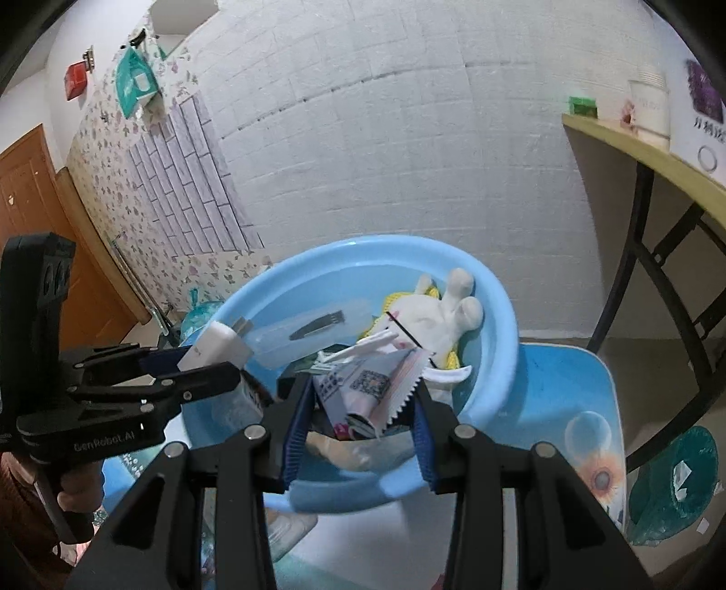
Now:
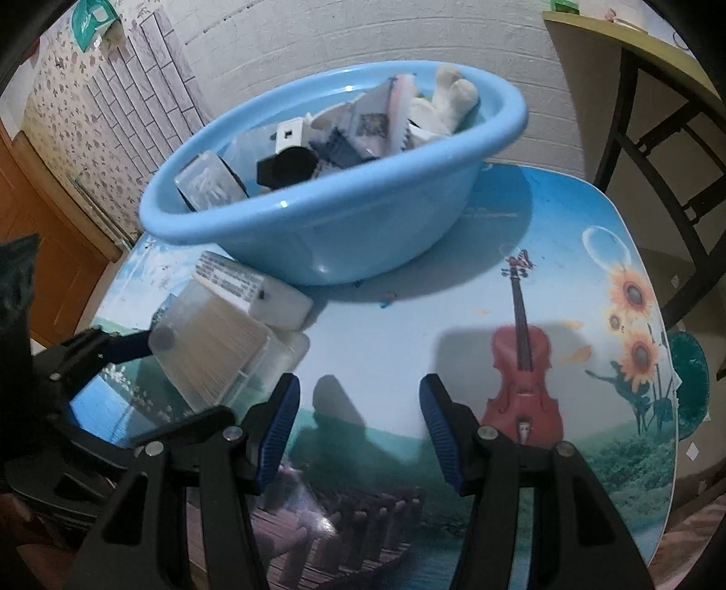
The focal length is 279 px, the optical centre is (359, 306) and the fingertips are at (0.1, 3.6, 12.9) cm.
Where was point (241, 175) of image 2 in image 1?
[263, 380]
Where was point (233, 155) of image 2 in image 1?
[257, 352]
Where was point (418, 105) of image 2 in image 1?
[426, 319]
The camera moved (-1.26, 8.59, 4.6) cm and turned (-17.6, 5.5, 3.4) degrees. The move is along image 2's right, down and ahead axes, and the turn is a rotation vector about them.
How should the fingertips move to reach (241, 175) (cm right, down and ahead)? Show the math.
In image 1: (263, 380)
Lens distortion: too large to triangulate
Depth ≈ 17.1 cm
Right of the camera ≈ -8.5 cm
Down from the camera ≈ -9.4 cm
From the fingertips = (right, down, depth) - fingertips = (-8.5, -9.4, 17.1) - (0.1, 3.6, 12.9) = (-8.6, -13.0, 4.2) cm
Between the fingers? no
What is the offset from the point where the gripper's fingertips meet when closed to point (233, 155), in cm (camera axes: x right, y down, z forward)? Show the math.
In image 1: (257, 352)
Lens distortion: too large to triangulate
Depth ≈ 16.6 cm
Right of the camera ≈ -9.1 cm
Down from the camera ≈ -10.9 cm
From the fingertips = (right, down, depth) - fingertips = (-9.1, -10.9, 16.6) - (0.1, 3.6, 12.9) = (-9.2, -14.5, 3.7) cm
Between the fingers? no
